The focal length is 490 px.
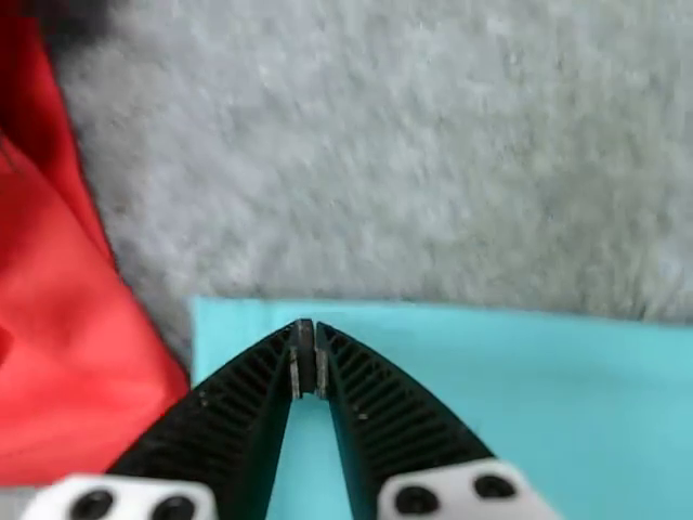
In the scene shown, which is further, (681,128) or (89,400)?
(681,128)

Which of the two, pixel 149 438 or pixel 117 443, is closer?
pixel 149 438

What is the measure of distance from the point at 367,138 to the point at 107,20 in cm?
7.8

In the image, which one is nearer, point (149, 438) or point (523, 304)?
point (149, 438)

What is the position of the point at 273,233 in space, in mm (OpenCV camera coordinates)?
(-17, -6, 138)

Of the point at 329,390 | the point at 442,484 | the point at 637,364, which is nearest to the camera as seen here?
the point at 442,484

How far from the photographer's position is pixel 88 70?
0.134 m

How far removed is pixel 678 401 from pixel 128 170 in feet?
0.527

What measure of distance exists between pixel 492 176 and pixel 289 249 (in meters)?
0.063

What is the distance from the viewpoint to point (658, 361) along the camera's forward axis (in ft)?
0.431

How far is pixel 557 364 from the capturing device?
13.0cm

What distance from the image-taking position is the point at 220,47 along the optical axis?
13.7 centimetres

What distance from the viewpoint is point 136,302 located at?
0.124 m

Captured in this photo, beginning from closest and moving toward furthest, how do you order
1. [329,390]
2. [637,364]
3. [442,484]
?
1. [442,484]
2. [329,390]
3. [637,364]

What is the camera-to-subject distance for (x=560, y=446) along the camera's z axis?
129 millimetres

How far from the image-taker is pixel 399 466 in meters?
0.082

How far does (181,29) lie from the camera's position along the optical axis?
0.136 metres

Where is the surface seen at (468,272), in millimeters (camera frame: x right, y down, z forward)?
(39, 5, 144)

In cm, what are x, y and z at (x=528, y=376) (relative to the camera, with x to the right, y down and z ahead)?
(5.2, 3.2, 13.0)

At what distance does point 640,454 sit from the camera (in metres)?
0.130

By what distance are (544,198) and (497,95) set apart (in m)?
0.033

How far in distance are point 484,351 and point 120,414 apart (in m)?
0.093

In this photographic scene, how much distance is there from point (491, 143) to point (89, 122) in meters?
0.113
